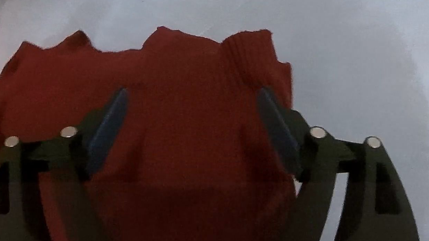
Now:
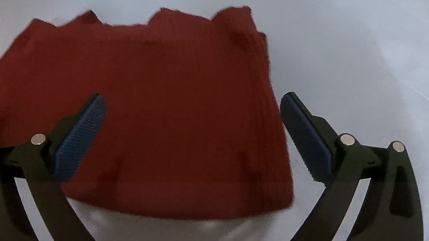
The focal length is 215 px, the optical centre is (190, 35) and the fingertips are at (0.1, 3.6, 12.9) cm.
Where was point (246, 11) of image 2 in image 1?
[264, 34]
